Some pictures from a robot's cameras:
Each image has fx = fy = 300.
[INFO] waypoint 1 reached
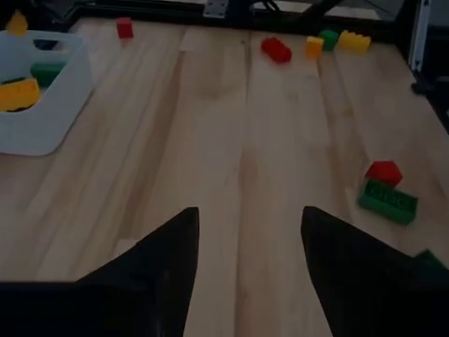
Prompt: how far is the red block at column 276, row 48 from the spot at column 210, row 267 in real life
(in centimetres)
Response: 45.8 cm

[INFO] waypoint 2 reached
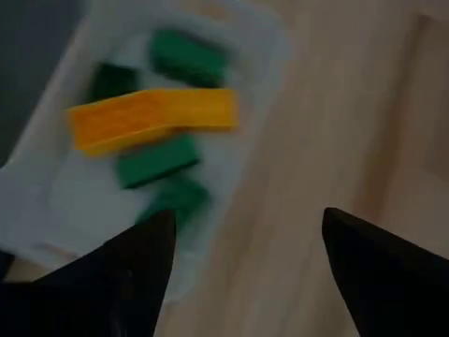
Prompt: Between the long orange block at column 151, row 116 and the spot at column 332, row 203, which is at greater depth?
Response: the spot at column 332, row 203

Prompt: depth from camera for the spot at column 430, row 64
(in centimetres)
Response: 28.1 cm

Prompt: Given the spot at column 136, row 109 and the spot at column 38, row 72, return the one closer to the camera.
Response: the spot at column 136, row 109

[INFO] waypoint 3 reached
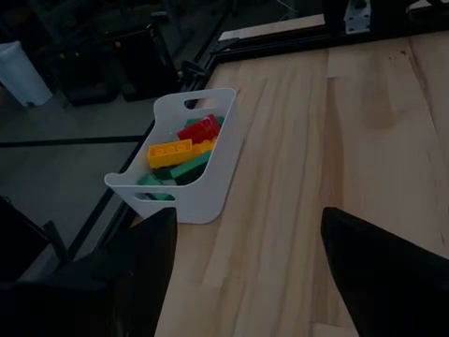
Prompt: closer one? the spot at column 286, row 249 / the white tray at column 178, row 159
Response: the spot at column 286, row 249

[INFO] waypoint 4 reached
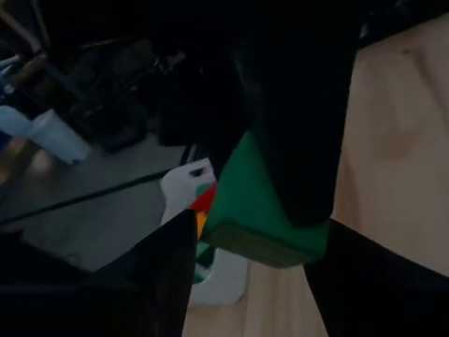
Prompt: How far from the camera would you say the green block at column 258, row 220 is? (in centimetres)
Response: 7.4 cm

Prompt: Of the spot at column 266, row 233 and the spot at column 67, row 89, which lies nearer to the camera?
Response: the spot at column 266, row 233

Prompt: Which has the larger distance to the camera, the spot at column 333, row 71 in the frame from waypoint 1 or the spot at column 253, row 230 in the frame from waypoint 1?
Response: the spot at column 333, row 71 in the frame from waypoint 1

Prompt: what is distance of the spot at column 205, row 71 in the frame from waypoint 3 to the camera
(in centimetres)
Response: 66.4 cm

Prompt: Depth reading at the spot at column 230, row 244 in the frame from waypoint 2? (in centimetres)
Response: 24.8 cm

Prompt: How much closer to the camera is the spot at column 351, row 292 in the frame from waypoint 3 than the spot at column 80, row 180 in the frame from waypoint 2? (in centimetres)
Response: 15.6 cm

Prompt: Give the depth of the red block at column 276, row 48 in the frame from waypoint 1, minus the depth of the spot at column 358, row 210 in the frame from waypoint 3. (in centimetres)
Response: 26.5 cm

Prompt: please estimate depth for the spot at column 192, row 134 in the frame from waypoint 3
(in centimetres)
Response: 46.8 cm

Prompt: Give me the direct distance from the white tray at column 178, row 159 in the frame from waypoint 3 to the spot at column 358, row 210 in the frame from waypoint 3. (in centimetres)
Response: 24.5 cm

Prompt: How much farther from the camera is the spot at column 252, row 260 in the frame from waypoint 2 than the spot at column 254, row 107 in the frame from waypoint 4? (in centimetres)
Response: 17.2 cm

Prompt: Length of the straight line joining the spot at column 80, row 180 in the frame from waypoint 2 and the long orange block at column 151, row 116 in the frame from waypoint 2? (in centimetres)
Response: 8.5 cm

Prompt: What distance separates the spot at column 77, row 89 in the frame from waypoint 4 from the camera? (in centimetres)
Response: 335.9 cm

